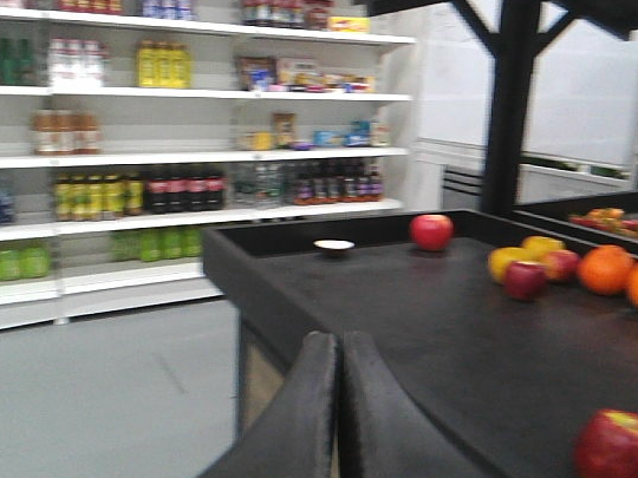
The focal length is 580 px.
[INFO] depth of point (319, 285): 0.94 m
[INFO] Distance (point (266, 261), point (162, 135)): 2.19 m
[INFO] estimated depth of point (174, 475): 1.64 m
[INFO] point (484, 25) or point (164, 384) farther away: point (164, 384)
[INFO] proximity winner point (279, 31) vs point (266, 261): point (266, 261)
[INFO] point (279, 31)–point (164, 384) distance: 1.71 m
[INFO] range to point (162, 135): 3.00 m
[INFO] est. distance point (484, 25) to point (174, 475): 1.42 m
